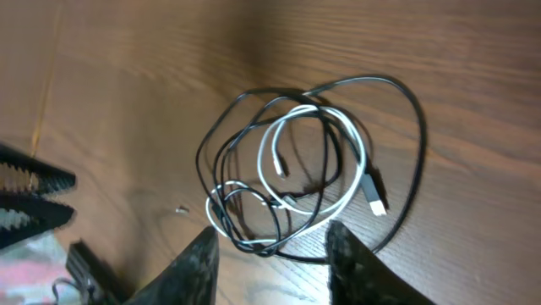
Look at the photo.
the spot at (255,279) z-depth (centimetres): 34.1
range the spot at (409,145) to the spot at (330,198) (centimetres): 9.4
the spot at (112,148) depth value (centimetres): 55.0
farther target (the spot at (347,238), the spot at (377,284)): spot at (347,238)
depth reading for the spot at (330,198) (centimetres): 29.2
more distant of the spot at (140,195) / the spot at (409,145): spot at (140,195)
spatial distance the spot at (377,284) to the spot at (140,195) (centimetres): 49.9
